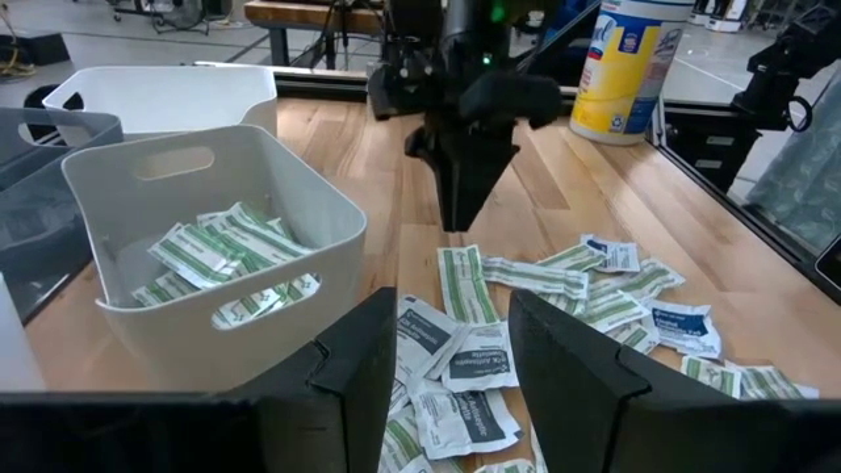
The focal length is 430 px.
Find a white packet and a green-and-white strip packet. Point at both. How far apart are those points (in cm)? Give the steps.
White packet: pixel (480, 369), depth ≈ 26.3 cm
Green-and-white strip packet: pixel (468, 304), depth ≈ 31.7 cm
Gap across the image ≈ 3.3 cm
Depth gap = 31.7 - 26.3 = 5.4 cm
Distance = √(gap across the image² + depth gap²) = √(3.3² + 5.4²) = 6.3 cm
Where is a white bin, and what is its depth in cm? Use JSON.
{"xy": [176, 99], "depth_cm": 46.6}
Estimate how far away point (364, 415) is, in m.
0.065
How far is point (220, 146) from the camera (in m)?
0.341
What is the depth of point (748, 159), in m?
0.698
